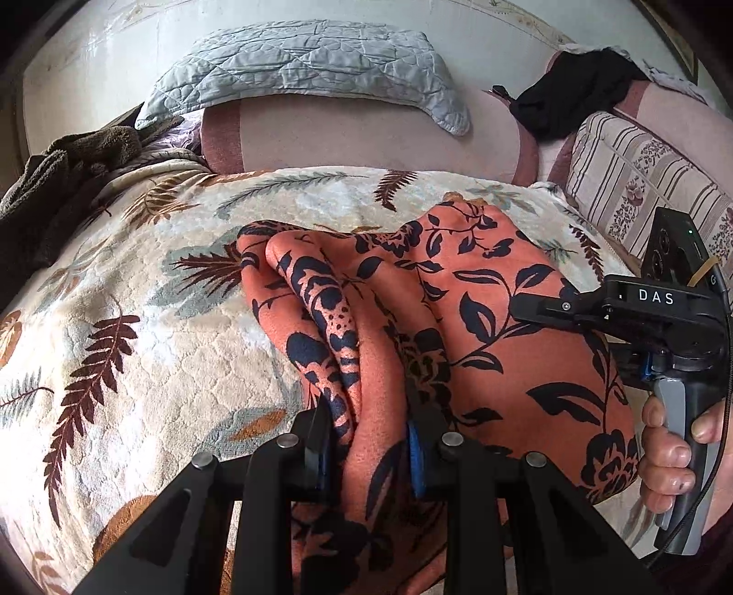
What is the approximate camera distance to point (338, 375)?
10.4cm

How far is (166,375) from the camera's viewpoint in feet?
0.598

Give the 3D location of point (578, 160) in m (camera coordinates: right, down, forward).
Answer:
(0.565, -0.409, 0.497)

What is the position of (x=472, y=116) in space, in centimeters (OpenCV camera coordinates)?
(23.7, -44.1, 47.5)

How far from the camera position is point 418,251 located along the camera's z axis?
0.679 ft

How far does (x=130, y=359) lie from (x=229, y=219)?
0.221 meters

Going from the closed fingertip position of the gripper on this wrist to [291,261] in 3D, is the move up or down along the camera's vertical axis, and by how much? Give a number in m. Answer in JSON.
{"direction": "up", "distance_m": 0.062}

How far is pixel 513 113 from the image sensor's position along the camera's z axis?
504 mm

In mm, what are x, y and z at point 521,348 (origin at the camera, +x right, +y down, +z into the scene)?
(91, 20, 145)

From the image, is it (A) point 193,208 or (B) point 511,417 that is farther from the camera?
(A) point 193,208

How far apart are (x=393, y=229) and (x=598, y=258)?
409 millimetres

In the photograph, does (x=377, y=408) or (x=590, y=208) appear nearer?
(x=377, y=408)

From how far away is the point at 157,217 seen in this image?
316 mm

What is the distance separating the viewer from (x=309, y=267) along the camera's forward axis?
0.130m

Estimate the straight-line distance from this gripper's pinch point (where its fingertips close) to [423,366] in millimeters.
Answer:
33

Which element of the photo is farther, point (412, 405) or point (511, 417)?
point (511, 417)

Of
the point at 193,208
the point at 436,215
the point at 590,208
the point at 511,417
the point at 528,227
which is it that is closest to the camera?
the point at 511,417

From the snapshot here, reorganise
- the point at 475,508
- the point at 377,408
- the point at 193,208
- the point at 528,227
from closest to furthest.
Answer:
the point at 475,508
the point at 377,408
the point at 193,208
the point at 528,227

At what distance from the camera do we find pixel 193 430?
159 mm

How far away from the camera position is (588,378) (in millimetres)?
124

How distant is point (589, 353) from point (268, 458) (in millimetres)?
180

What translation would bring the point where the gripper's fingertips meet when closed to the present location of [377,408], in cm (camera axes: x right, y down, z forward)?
(0.4, -0.3, -3.9)

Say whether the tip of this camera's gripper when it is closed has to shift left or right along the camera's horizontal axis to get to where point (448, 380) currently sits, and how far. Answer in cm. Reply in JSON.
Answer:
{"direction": "right", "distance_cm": 4.5}

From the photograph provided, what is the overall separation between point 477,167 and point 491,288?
51.6 cm

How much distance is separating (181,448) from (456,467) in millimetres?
180

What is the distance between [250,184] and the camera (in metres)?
0.399
